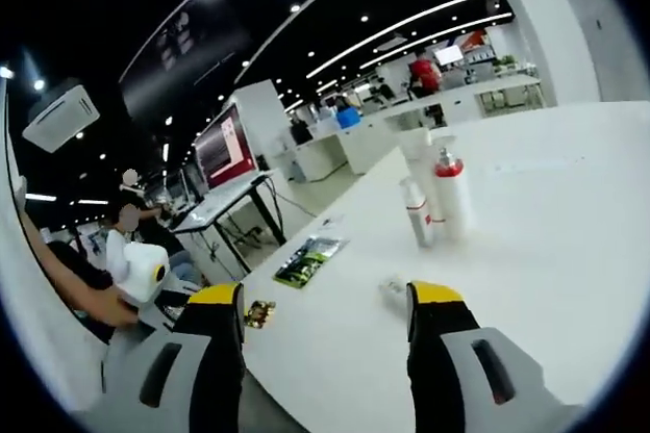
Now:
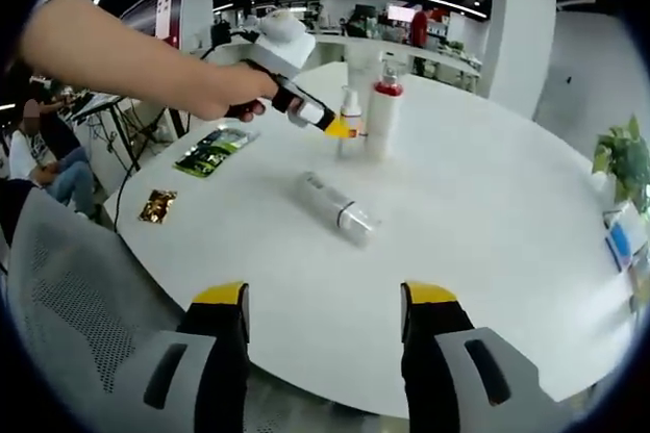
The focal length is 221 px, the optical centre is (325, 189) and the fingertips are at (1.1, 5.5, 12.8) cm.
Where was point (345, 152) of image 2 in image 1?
[427, 241]
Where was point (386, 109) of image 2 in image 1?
[452, 191]
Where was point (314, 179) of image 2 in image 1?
[394, 283]
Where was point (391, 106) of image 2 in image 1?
[455, 186]
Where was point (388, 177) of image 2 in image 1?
[474, 256]
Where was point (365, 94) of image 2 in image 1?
[428, 179]
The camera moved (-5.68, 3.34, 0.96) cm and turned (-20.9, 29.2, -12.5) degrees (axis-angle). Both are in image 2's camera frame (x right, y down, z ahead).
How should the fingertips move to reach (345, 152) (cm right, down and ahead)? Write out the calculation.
In image 1: (427, 241)
Lens distortion: too large to triangulate
Depth: about 36.6 cm
Right of the camera = (x - centre x) * depth / focal length = (345 - 325) * 36.6 / 221 = 3.3 cm
Down from the camera = (y - centre y) * depth / focal length = (152 - 189) * 36.6 / 221 = -6.1 cm
Offset = (right, down, depth) - fingertips = (3.3, -6.1, 36.6) - (1.1, 5.5, 12.8) = (2.2, -11.6, 23.8) cm
Would the fingertips close on that exact spot? no
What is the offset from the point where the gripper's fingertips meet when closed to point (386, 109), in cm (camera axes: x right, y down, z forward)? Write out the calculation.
In image 1: (452, 191)
Lens distortion: too large to triangulate
Depth: about 29.7 cm
Right of the camera: about 9.0 cm
Down from the camera: about -11.6 cm
Offset = (right, down, depth) - fingertips = (9.0, -11.6, 29.7) - (1.1, 5.5, 12.8) = (7.9, -17.1, 16.9) cm
Would the fingertips close on that exact spot? no
